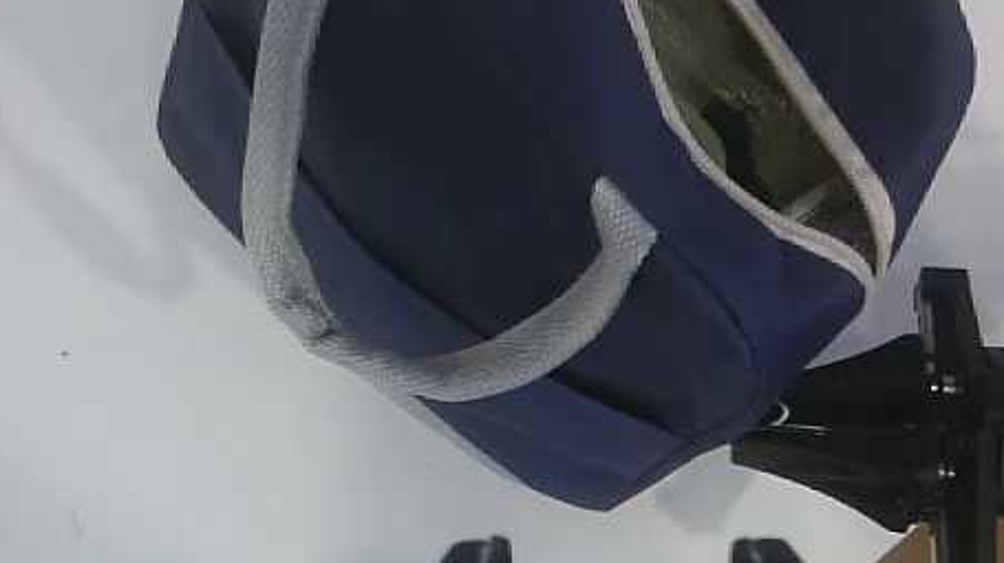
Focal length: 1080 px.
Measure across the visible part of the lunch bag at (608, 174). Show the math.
Real size ≈ 28.4 cm
Edge pixels: (179, 174), (934, 174)
Size in pixels = 934 - 179 = 755 px
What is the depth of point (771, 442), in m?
0.35
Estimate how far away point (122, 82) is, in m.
0.45
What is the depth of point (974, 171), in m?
0.58
